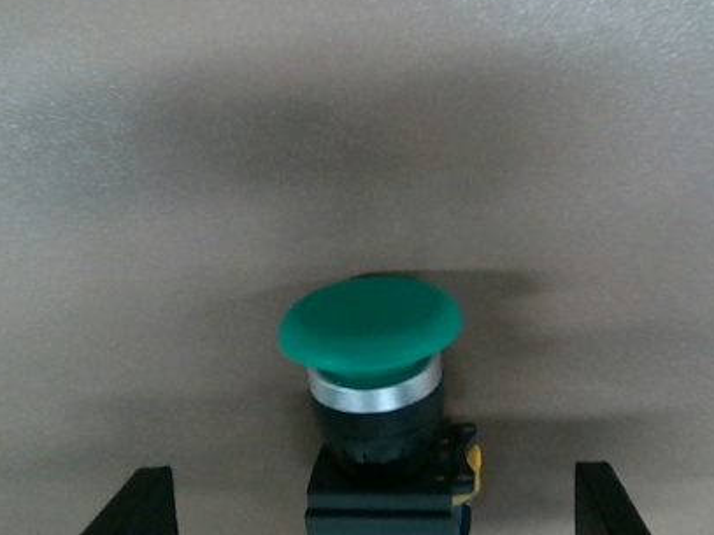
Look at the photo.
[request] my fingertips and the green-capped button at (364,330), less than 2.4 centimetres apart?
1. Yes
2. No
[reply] 2.
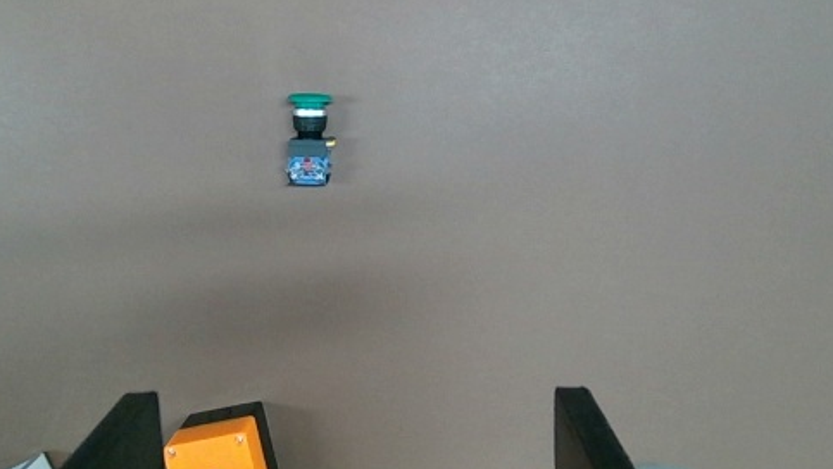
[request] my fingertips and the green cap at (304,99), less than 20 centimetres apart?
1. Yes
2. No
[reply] 2.
